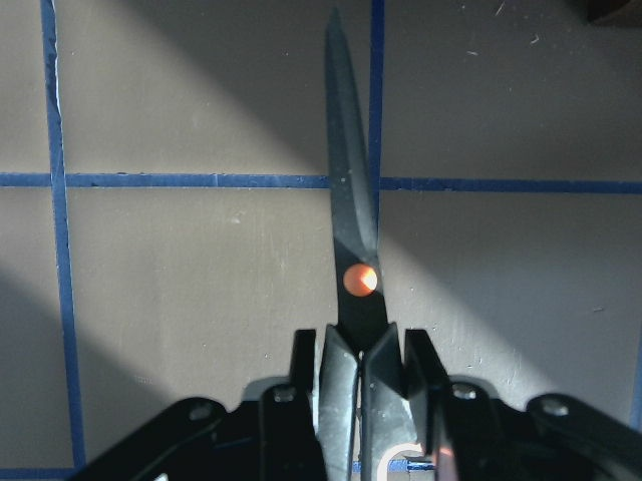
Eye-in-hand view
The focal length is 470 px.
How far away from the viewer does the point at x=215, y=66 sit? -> ~34.3cm
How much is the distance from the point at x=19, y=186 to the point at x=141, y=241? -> ~9.7cm
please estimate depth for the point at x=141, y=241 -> ~35.8cm
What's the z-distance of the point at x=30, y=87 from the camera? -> ~33.8cm
